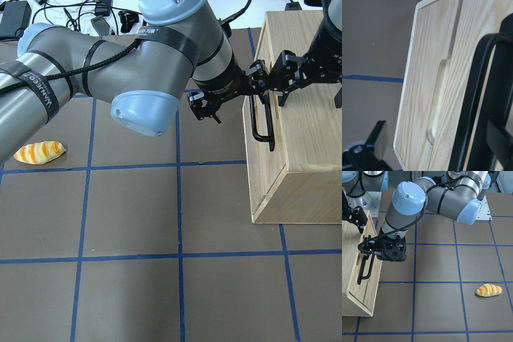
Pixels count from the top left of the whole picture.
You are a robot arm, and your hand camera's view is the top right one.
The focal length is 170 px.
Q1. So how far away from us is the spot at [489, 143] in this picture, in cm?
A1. The depth is 14.0 centimeters.

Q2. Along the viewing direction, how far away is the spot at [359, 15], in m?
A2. 0.312 meters, roughly.

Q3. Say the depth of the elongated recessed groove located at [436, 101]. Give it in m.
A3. 0.246 meters.

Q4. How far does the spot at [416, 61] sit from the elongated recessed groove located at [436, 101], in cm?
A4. Best guess: 11.0 centimeters.

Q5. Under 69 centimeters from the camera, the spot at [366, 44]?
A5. yes

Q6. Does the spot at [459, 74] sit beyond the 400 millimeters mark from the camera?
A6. no

